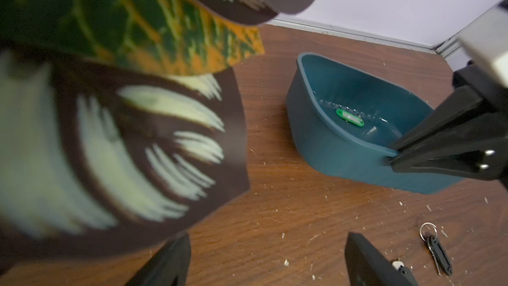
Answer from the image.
Prompt: How big is the gap between the gripper tips and the box seen at (335,157) in inches?
Response: 5.2 inches

Prompt: Based on this wrist cam shot, is the green-tagged key seen at (349,117) left of where the TCP is now? (yes/no)
Response: no

Prompt: If the gripper moves 7 inches in the direction it points, is it still short of the green-tagged key seen at (349,117), or not? (yes/no)
Response: yes

